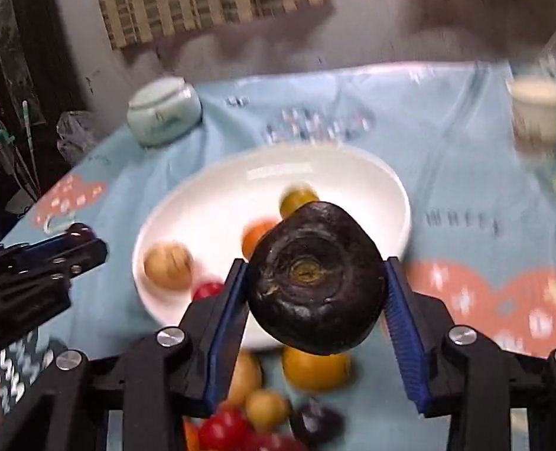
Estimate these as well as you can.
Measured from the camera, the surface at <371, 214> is 32.8 centimetres away.
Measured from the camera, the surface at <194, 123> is 60.9 centimetres away.
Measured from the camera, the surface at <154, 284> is 30.7 centimetres away.
